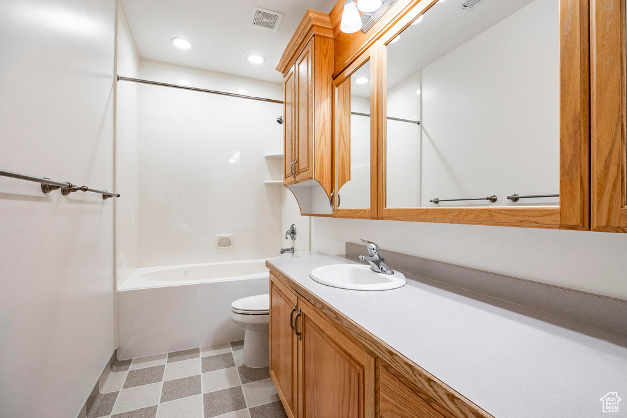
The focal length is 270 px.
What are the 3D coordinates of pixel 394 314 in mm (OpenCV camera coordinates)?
(245, 320, 824)

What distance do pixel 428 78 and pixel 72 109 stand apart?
64.7 inches

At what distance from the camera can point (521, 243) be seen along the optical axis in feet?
2.97

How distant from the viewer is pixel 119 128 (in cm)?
214

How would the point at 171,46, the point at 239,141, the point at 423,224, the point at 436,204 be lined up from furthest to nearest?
the point at 239,141, the point at 171,46, the point at 423,224, the point at 436,204

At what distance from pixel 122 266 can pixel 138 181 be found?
0.91m

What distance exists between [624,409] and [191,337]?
2.46 metres

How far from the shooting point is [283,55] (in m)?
2.12

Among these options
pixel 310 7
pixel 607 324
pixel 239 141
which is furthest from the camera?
pixel 239 141

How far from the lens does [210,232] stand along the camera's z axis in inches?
117

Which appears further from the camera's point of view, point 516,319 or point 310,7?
point 310,7

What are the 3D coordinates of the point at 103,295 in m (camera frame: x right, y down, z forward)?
(-1.37, 0.56, 1.79)

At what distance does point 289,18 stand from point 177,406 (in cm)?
272

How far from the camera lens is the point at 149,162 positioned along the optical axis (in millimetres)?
2746

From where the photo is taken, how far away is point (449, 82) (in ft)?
3.25

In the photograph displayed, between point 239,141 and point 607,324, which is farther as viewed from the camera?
point 239,141

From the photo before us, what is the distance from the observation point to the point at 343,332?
84cm

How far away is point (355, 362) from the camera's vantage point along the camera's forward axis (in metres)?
0.79

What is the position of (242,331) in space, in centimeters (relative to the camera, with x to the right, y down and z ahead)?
(-61, 106, 238)

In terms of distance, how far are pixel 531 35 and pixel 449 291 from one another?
0.85 meters

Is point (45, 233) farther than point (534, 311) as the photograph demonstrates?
Yes

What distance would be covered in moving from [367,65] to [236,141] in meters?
2.07

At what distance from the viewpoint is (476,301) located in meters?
0.93
